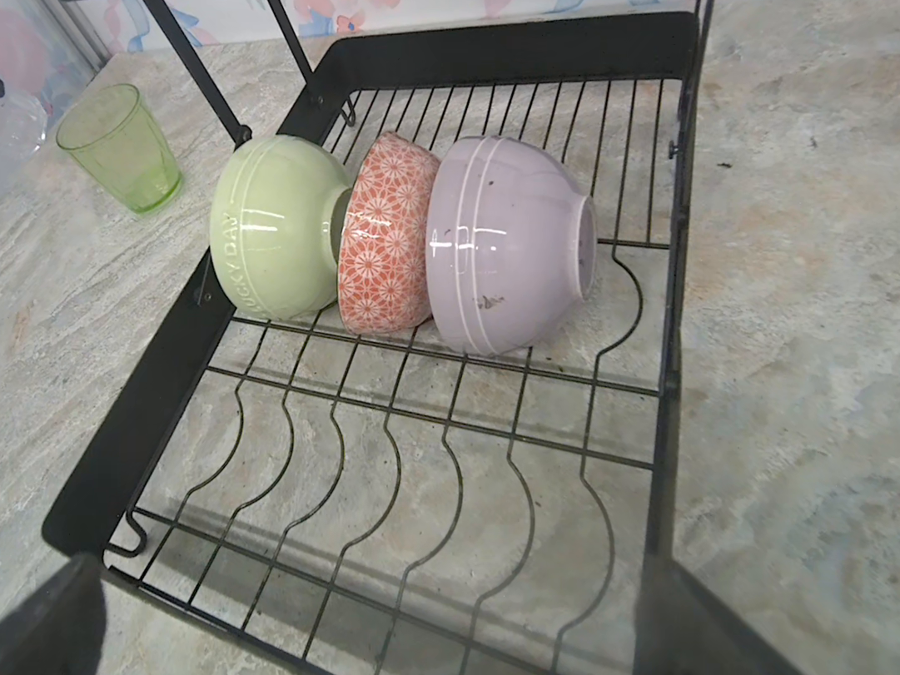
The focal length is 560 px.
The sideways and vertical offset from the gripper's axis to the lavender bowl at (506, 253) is 6.5 centimeters to the right and 2.3 centimeters down.
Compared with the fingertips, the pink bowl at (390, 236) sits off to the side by 1.3 centimeters to the right.
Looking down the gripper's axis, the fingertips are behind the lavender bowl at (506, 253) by 17.1 centimeters.
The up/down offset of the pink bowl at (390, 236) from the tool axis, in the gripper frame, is 2.7 centimeters down.
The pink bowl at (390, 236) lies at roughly 28.5 centimeters from the camera.
